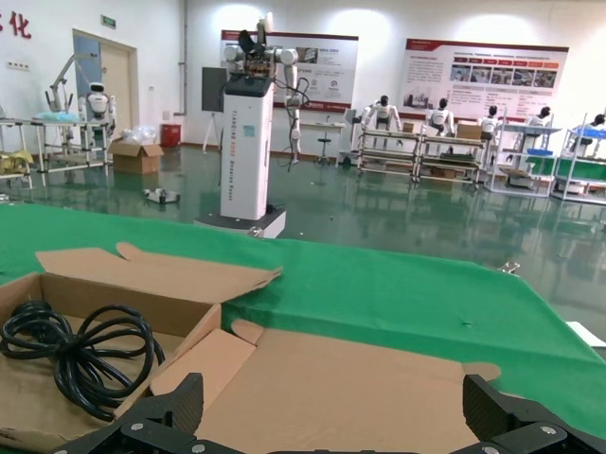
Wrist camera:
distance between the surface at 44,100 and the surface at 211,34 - 293 cm
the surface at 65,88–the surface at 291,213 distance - 381 cm
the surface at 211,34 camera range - 641 cm
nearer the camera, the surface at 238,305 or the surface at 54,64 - the surface at 238,305
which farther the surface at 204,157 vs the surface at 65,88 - the surface at 204,157
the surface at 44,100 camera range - 487 cm
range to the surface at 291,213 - 390 cm
